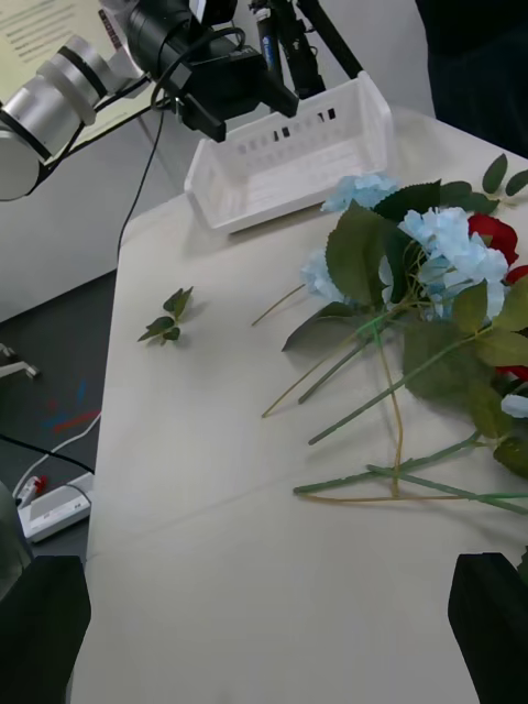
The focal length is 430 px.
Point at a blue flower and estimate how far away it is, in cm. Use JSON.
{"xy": [316, 275], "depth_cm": 51.1}
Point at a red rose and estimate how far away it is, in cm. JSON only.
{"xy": [503, 238], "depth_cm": 46.3}
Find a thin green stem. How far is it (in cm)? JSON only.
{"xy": [418, 463], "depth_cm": 38.9}
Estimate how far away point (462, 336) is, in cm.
40.3
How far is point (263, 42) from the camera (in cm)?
101.7
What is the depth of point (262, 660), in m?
0.331
